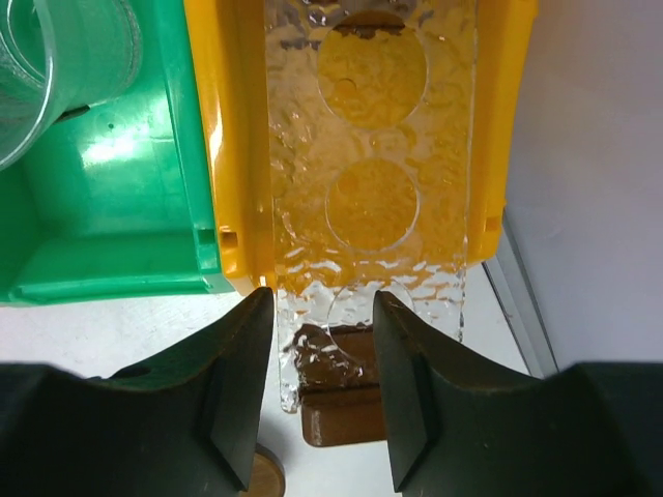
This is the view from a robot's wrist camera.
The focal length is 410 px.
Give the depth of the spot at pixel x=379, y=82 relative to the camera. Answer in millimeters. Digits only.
129

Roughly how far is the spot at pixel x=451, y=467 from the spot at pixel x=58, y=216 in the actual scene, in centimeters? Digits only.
24.6

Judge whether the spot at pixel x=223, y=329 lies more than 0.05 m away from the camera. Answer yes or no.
Yes

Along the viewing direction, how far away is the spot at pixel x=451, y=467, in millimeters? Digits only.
63

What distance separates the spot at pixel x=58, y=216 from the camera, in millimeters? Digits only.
230

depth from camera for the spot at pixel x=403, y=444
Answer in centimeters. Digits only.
9.1

